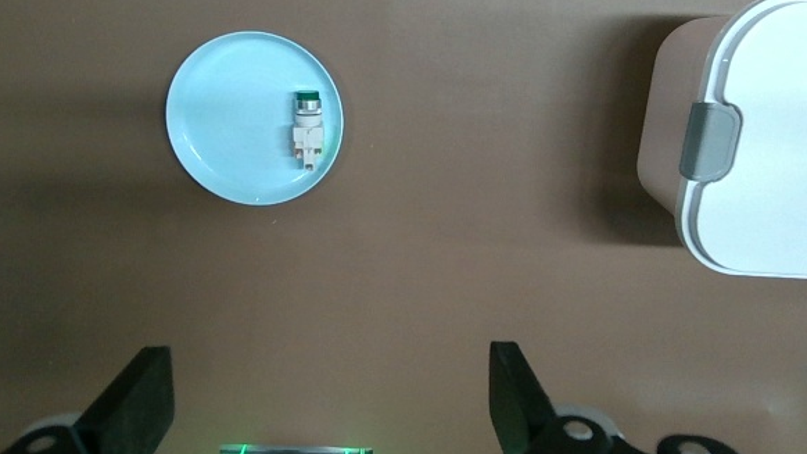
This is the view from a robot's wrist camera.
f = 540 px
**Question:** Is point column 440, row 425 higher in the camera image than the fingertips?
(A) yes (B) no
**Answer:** B

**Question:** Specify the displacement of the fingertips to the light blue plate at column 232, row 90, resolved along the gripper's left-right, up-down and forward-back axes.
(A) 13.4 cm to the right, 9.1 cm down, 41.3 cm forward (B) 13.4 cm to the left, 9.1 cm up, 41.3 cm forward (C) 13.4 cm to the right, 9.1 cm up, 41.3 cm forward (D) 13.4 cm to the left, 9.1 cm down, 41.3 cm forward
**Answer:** B

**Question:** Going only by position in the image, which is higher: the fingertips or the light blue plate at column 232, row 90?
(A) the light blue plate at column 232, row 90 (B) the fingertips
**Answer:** A

